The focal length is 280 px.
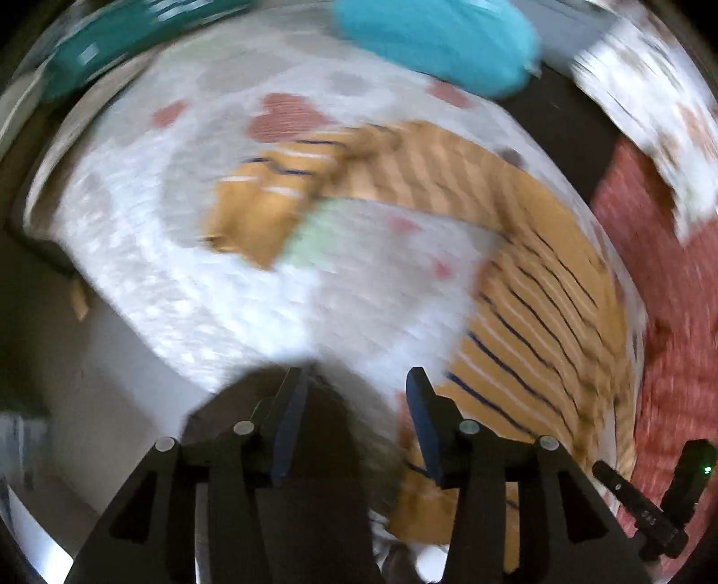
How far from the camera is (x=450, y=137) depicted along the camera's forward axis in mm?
301

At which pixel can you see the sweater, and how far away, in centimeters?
(543,324), 28.2 centimeters

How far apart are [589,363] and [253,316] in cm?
44.5

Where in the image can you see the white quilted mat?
(188,279)

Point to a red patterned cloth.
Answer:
[668,287]

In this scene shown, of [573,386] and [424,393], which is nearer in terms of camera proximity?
[424,393]

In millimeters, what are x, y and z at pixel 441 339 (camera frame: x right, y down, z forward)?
(78, 36, 244)

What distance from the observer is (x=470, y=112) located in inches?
15.31

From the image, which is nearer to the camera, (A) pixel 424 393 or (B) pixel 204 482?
(B) pixel 204 482

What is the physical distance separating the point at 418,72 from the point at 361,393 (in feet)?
1.709

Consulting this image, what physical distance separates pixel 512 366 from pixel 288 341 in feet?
0.738

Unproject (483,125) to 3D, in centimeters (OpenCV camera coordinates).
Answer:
(23.1, -31.9, 39.0)

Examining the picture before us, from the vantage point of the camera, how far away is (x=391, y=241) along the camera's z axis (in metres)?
0.251

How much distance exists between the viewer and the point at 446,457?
6.7 centimetres

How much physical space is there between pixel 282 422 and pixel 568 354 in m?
0.376

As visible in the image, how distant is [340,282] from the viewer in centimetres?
22.6

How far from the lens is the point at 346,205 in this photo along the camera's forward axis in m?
0.244

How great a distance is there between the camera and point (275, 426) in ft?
0.250

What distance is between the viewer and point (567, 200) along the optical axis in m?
0.426
